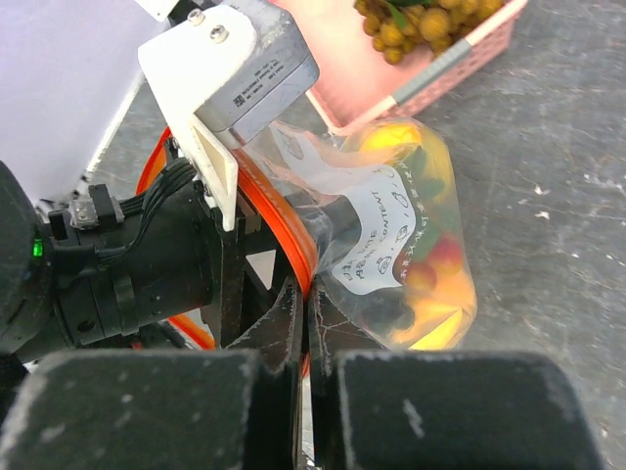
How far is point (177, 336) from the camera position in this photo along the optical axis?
51.5cm

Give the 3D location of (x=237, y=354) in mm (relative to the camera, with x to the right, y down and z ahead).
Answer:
(-7, 11, 35)

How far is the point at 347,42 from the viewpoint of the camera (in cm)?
47.3

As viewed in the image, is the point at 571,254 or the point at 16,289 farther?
the point at 571,254

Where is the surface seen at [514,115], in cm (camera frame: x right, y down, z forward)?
(20.8, -12.5, 39.2)

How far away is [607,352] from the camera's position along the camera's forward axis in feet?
1.10

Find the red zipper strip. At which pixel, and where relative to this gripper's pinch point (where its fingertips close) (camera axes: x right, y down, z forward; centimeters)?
(279, 220), offset (-0.9, -2.2, -2.0)

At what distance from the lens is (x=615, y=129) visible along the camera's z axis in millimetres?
356

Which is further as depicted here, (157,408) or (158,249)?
(158,249)

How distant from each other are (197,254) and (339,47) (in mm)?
408

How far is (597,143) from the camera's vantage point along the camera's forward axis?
0.36 m

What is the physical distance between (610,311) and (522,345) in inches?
3.12

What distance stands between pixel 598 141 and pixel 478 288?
179 millimetres

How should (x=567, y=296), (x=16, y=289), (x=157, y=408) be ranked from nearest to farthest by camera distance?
(x=157, y=408), (x=16, y=289), (x=567, y=296)

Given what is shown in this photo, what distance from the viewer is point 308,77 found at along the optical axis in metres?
0.13

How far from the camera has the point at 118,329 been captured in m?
0.15

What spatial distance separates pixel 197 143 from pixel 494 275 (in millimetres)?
344

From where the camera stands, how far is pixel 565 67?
379 millimetres
